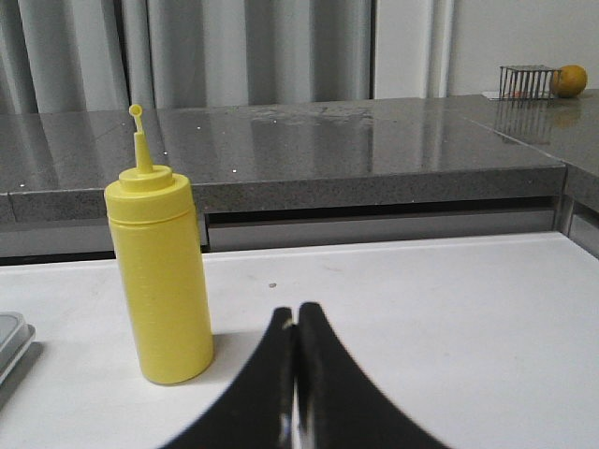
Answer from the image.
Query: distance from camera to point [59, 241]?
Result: 59 cm
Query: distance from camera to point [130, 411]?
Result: 36 cm
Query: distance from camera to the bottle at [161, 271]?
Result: 34 cm
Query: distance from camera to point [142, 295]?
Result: 35 cm
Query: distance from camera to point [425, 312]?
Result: 46 cm
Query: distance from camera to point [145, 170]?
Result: 34 cm
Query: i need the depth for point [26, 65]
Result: 111 cm
